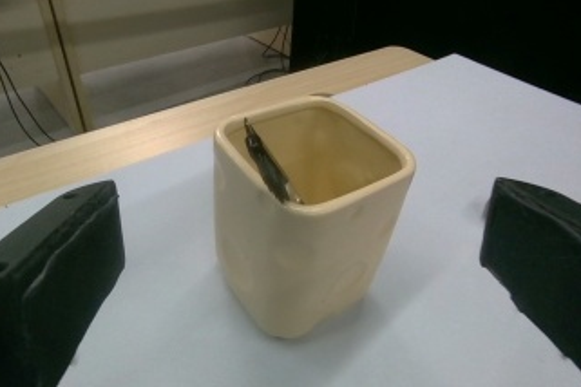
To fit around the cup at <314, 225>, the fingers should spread 4 inches.
